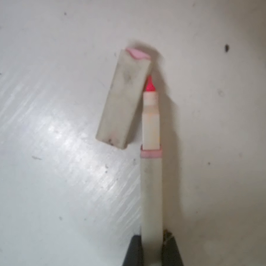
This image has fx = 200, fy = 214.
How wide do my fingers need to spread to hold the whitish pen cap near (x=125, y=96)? Best guess: 1.4 cm.
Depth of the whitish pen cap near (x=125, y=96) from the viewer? Approximately 8.3 cm.
